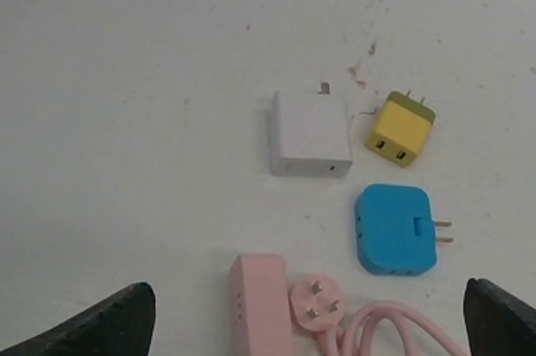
Question: Check whether the width of the yellow plug at 404,124 is under 2 centimeters. Format: JSON
Answer: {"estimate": false}

Question: Check whether the width of the white adapter at 308,124 is under 9 centimeters. Format: JSON
Answer: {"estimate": true}

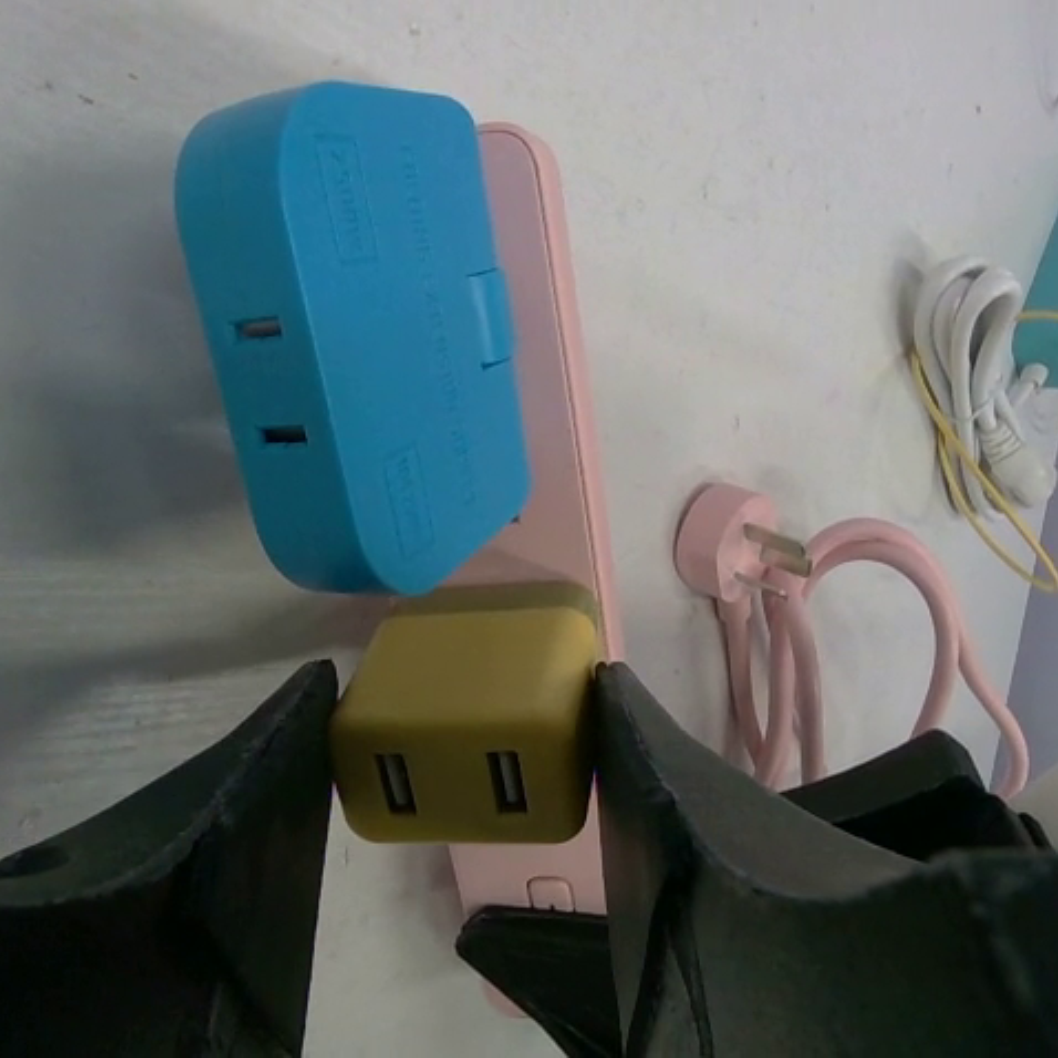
Question: Check whether the width of the yellow adapter at 463,742 is under 9 centimeters. Format: JSON
Answer: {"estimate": true}

